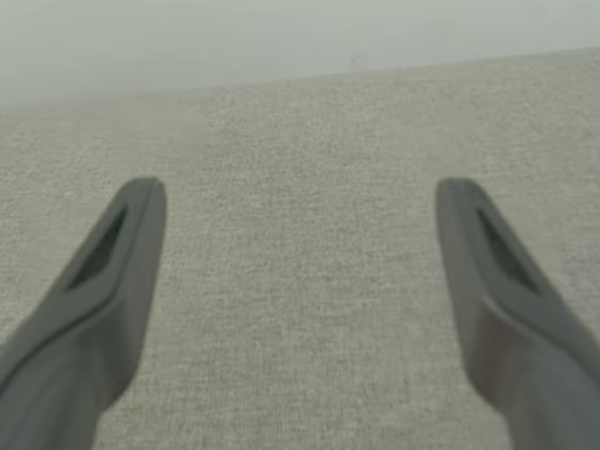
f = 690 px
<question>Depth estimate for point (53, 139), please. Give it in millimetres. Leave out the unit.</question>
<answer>390</answer>
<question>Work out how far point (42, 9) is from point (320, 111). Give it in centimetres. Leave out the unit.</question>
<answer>33.3</answer>
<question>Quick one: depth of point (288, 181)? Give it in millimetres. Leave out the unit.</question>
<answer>322</answer>
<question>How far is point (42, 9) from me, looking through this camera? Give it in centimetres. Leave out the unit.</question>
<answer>57.8</answer>
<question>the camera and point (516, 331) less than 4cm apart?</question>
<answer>No.</answer>
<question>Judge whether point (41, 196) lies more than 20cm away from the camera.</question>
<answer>Yes.</answer>
